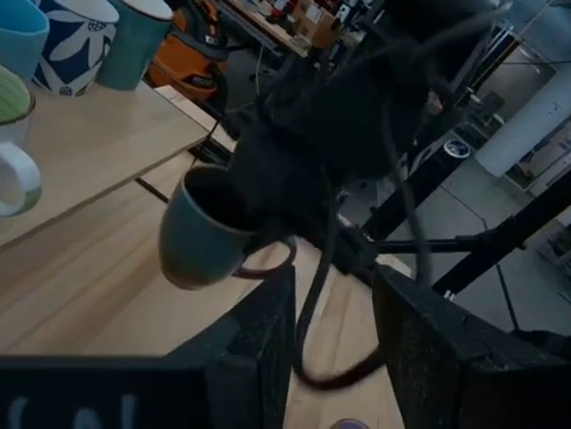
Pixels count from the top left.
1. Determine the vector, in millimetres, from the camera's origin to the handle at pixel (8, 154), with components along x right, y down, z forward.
[-189, -41, 245]
